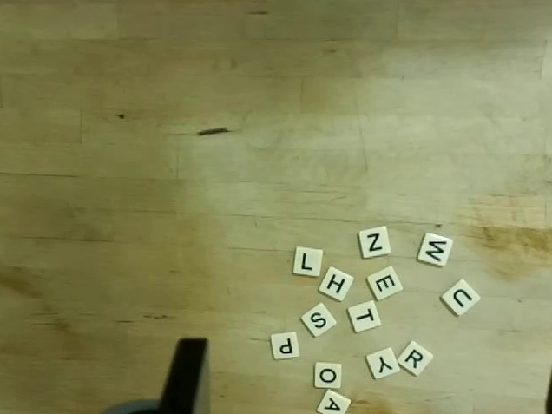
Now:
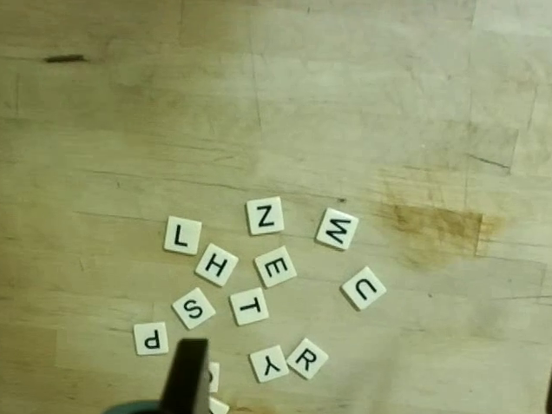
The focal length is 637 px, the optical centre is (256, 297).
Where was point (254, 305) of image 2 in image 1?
[368, 315]
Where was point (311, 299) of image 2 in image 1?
[415, 308]
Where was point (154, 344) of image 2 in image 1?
[287, 350]
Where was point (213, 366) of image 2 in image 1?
[335, 367]
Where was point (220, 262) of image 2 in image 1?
[338, 281]
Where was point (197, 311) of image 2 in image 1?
[321, 321]
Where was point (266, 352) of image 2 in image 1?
[380, 354]
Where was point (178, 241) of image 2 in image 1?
[304, 266]
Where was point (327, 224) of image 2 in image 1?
[426, 246]
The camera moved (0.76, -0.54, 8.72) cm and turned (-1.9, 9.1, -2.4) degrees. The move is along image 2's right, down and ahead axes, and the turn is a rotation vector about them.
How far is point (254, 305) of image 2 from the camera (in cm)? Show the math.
In image 1: (368, 315)
Lens distortion: small
With the camera's turn undone = (368, 315) rotated by (1.9, -9.1, 2.4) degrees = (265, 296)
Disparity in x = 265 - 254 = 11 px
Pixels from centre = 265 - 256 = 9 px
Depth = (focal length * move right - pixels from centre * move ahead) / disparity = (637 * 0.76 - 9 * 8.72) / 11 = (484.12 - 78.48) / 11 = 405.64 / 11 = 36.9 cm
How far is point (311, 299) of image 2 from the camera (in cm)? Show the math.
In image 1: (415, 308)
Lens distortion: small
With the camera's turn undone = (415, 308) rotated by (1.9, -9.1, 2.4) degrees = (311, 291)
Disparity in y = 291 - 299 = -8 px, too small to triangulate
Depth: about 36.4 cm
